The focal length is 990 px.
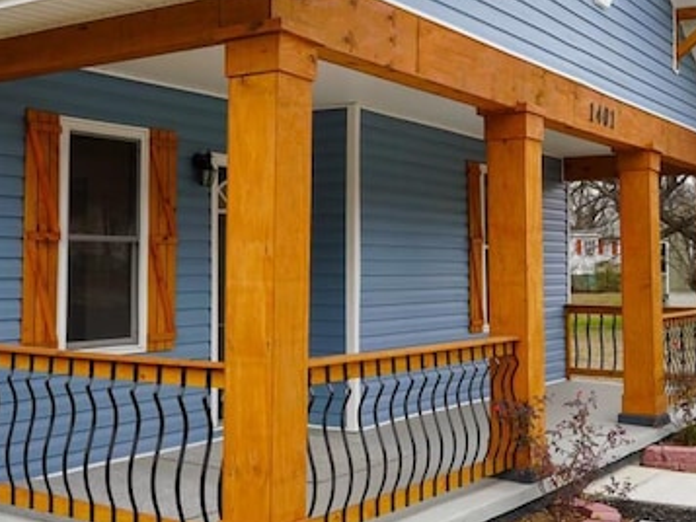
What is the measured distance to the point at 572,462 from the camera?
6040 mm

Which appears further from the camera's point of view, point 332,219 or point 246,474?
point 332,219

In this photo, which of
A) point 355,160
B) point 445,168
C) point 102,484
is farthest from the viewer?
point 445,168

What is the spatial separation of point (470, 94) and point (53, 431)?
2.91 m

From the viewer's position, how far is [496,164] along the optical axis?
5.88 meters

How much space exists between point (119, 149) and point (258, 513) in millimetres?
2968

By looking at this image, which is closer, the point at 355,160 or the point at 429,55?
the point at 429,55

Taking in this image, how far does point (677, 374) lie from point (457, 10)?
15.2 feet

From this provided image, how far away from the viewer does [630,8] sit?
26.3ft

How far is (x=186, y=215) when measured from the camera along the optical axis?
6486mm

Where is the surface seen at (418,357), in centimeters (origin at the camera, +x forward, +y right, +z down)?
(498, 34, 47)

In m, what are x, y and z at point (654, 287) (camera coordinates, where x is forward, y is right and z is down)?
(7.93, 2.39, 0.20)

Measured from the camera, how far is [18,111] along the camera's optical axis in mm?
5278

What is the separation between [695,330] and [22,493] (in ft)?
21.9

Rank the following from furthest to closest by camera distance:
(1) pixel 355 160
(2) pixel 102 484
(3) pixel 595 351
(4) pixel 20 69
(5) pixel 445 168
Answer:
(3) pixel 595 351 → (5) pixel 445 168 → (1) pixel 355 160 → (2) pixel 102 484 → (4) pixel 20 69

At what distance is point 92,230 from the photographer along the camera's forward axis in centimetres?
581

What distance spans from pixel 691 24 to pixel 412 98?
362 cm

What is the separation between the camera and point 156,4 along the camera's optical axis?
3957mm

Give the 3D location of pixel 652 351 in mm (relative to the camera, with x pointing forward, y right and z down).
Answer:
(7923, 2359, 698)

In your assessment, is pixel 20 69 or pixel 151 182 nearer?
pixel 20 69

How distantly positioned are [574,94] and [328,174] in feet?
6.14

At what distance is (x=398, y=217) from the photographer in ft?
26.1

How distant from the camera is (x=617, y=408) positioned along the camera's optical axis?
29.2 feet
